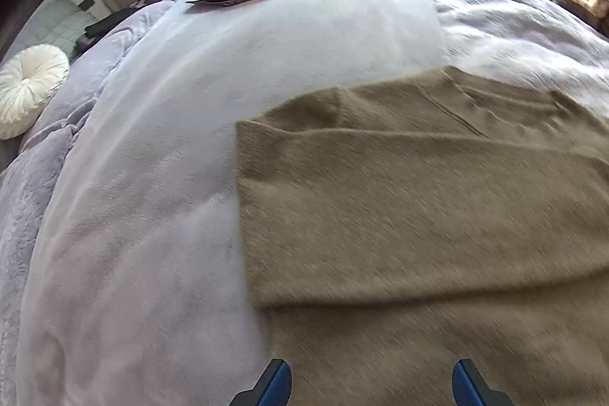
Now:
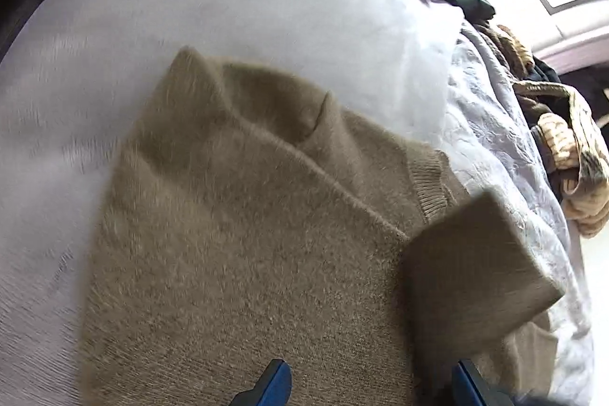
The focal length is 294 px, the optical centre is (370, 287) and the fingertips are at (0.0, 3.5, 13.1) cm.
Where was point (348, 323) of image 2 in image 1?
[416, 206]
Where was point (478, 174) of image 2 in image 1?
[500, 62]
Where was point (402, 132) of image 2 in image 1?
[412, 71]
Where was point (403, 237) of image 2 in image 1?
[440, 136]
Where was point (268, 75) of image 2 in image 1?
[292, 103]
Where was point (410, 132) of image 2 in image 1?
[419, 67]
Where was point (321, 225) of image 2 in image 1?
[370, 159]
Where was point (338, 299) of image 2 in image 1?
[402, 194]
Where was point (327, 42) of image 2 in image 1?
[320, 56]
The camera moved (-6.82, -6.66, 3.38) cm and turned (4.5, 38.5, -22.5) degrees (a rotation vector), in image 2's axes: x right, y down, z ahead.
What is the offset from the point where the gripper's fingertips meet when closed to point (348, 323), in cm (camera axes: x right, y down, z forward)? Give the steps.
Same point in image 1: (416, 206)
Lens distortion: small
Without the rotation = (416, 206) rotated by (-4.5, -38.5, 22.5) degrees = (238, 208)
Disparity in y = 208 - 323 = -115 px
Pixels from centre = 208 - 287 = -79 px
Depth = (focal length * move down - pixels from centre * move ahead) / disparity = (294 * (-6.66) - (-79) * 3.38) / (-115) = (-1958.04 - (-267.02)) / (-115) = -1691.02 / (-115) = 14.7 cm
Right of the camera = (x - centre x) * depth / focal length = (348 - 370) * 14.7 / 294 = -1.1 cm
Down from the camera = (y - centre y) * depth / focal length = (323 - 287) * 14.7 / 294 = 1.8 cm
From the fingertips = (right, down, depth) - fingertips = (-1.1, 1.8, 14.7) - (0.0, 3.5, 13.1) = (-1.1, -1.7, 1.6) cm
Between the fingers? no
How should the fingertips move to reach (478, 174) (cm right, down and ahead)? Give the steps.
Same point in image 1: (500, 62)
Lens distortion: too large to triangulate
Depth by eye ~ 27.3 cm
Right of the camera ~ 11.2 cm
Down from the camera ~ -11.7 cm
From the fingertips = (right, down, depth) - fingertips = (11.2, -11.7, 27.3) - (0.0, 3.5, 13.1) = (11.2, -15.2, 14.2) cm
Between the fingers? no
